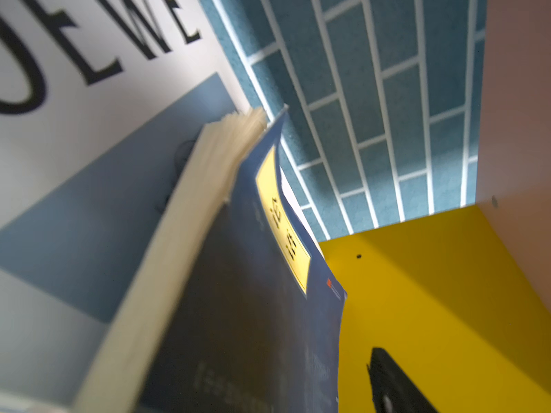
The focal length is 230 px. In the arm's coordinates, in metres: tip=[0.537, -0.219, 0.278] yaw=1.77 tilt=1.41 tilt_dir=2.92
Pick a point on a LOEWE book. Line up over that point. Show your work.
LOEWE book: at (68, 107)
Spot straight below the gripper: (224, 367)
Error right in the picture ≈ -0.091 m
Error up in the picture ≈ 0.052 m
Picture right, in the arm's axes = (cos(yaw), sin(yaw)) = (cos(1.77), sin(1.77)) = (-0.198, 0.980)
Picture up, in the arm's axes = (-sin(yaw), cos(yaw)) = (-0.980, -0.198)
Move = error right × picture right + error up × picture up = -0.091 × (-0.198, 0.980) + 0.052 × (-0.980, -0.198) = (-0.033, -0.099) m
New position = tip + move = (0.537, -0.219) + (-0.033, -0.099) = (0.504, -0.318) m
Length of the move = √((-0.033)² + (-0.099)²) = 0.104 m
Lined up before moving (within 0.02 m)? 0.104 ≥ 0.02, so no
